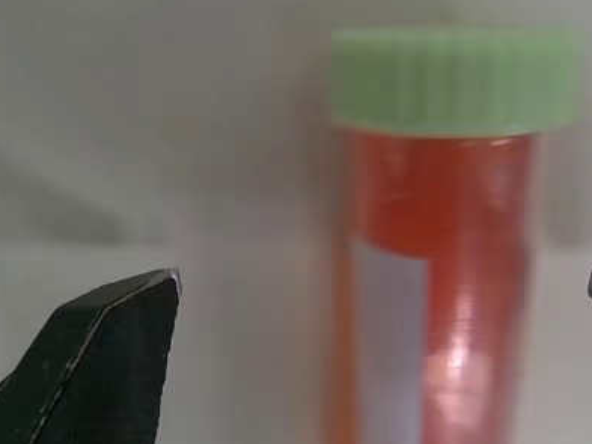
Camera-to-spot at pixel (461, 205) range? Use a full sentence.
The depth of the spot at pixel (461, 205) is 3.5 inches.
Camera-to-tube near (440, 312) range? Use a full sentence.
The depth of the tube near (440, 312) is 3.6 inches.
Camera-to-spot at pixel (546, 95) range? Use a full sentence.
The depth of the spot at pixel (546, 95) is 3.6 inches.
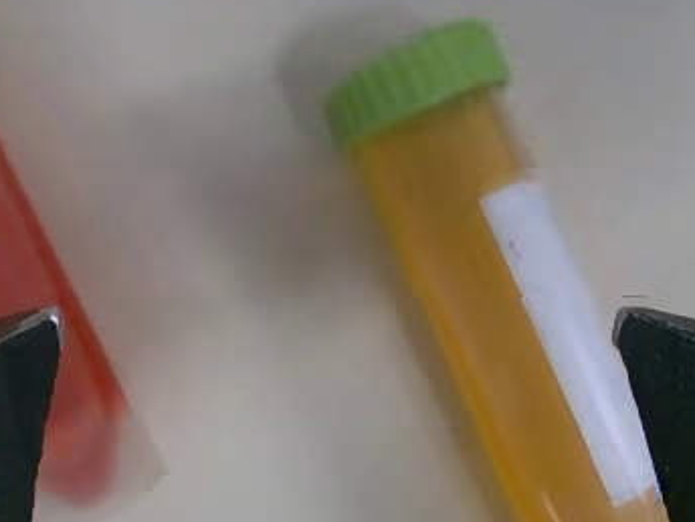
Camera-to-yellow tube near (512, 385) range? Use a full sentence.
The depth of the yellow tube near (512, 385) is 5.7 inches.
Camera-to-spot at pixel (429, 235) range? Use a full sentence.
The depth of the spot at pixel (429, 235) is 5.9 inches.
Camera-to-spot at pixel (217, 55) range? Use a full sentence.
The depth of the spot at pixel (217, 55) is 6.6 inches.
